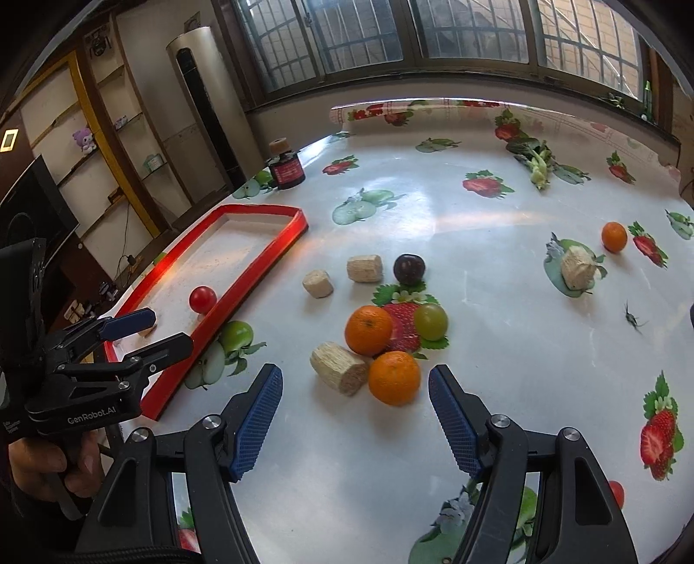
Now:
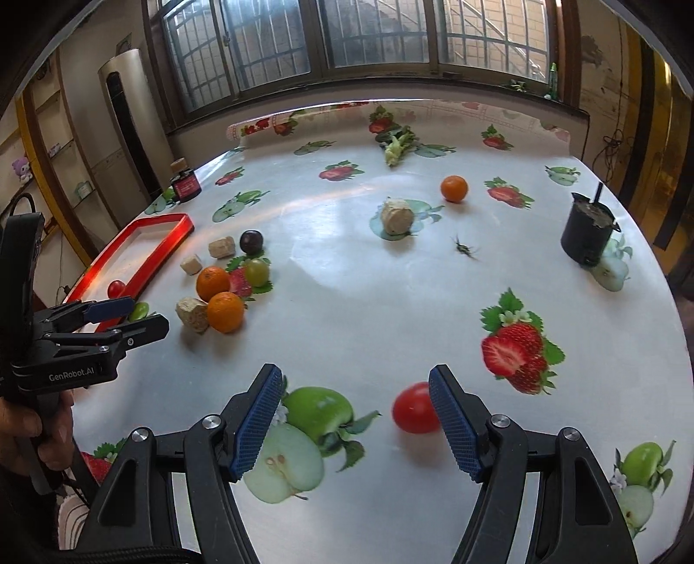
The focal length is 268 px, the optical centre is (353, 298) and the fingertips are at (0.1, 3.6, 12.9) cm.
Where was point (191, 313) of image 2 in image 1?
[344, 374]
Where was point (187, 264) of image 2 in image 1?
[314, 284]
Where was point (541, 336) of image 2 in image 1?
[675, 423]
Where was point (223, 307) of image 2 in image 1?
[402, 379]
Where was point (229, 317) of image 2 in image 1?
[408, 393]
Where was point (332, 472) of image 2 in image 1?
out of view
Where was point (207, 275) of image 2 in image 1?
[368, 323]
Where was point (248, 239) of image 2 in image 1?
[407, 266]
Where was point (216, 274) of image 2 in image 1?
[380, 322]
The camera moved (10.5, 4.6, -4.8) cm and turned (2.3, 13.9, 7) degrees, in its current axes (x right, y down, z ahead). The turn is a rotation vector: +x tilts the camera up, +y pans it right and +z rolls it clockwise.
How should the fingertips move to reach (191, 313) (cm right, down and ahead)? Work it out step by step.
Same point in image 1: (344, 374)
Lens distortion: too large to triangulate
Depth ≈ 20.7 cm
Right of the camera ≈ -14.5 cm
Down from the camera ≈ 1.3 cm
From the fingertips = (right, down, depth) - fingertips = (-14.5, 1.3, 20.7) - (0.1, 3.6, 12.9) = (-14.6, -2.3, 7.8) cm
Between the fingers? no
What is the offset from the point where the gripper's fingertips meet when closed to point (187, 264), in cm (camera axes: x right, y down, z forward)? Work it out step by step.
Same point in image 1: (314, 284)
Lens distortion: too large to triangulate
Depth ≈ 27.1 cm
Right of the camera ≈ -19.8 cm
Down from the camera ≈ -4.1 cm
From the fingertips = (right, down, depth) - fingertips = (-19.8, -4.1, 27.1) - (0.1, 3.6, 12.9) = (-19.9, -7.7, 14.2) cm
Between the fingers? no
